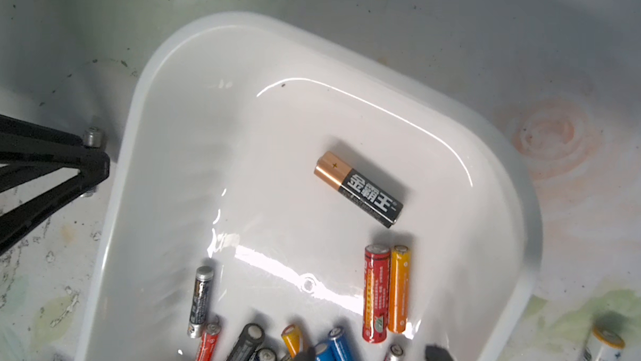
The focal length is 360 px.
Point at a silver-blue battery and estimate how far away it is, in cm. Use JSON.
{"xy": [337, 335], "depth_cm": 20.8}
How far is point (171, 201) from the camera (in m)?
0.19
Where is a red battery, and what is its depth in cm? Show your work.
Pixel: (376, 253)
Opposite edges: (373, 342), (378, 244)
Span in the image = √((378 − 373)² + (342 − 244)²) = 98 px
Real span ≈ 5.1 cm
Depth = focal length × real span ÷ span in the image = 360 × 5.1 ÷ 98 = 18.7 cm
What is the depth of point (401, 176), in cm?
19.2
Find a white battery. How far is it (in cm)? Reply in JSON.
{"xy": [603, 349], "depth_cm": 17.3}
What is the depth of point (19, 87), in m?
0.24
